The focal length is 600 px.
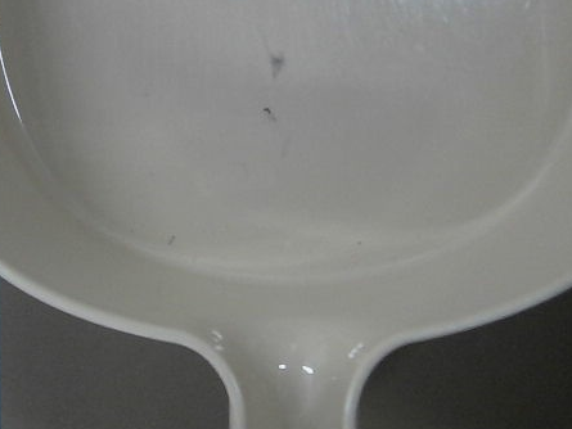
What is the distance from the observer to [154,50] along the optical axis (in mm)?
203

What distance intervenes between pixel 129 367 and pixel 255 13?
0.16m

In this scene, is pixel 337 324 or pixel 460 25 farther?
pixel 460 25

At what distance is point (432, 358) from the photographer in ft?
0.87

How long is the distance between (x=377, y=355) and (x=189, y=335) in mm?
47

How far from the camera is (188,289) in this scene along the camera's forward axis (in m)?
0.18

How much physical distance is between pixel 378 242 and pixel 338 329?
0.05 meters

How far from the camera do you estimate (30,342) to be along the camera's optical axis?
0.27 metres

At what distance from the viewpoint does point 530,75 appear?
201 millimetres

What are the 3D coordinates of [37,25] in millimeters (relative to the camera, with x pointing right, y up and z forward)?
(-85, 65, 205)

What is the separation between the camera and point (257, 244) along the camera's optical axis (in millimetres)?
197

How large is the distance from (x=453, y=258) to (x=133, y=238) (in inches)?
4.06

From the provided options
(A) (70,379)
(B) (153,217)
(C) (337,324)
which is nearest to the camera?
(C) (337,324)

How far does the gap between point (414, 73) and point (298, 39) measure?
4.0cm

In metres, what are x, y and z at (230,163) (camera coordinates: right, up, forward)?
(-0.019, 0.017, 0.202)

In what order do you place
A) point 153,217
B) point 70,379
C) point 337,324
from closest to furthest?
point 337,324, point 153,217, point 70,379

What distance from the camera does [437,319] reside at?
15.2 cm

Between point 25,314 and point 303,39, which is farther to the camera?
point 25,314

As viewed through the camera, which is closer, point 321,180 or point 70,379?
point 321,180

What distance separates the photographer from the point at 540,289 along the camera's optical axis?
0.15 meters

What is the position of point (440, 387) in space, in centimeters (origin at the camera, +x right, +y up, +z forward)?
(6.8, -7.6, 26.4)

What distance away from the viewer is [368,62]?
20.1 centimetres

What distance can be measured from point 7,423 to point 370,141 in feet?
0.68
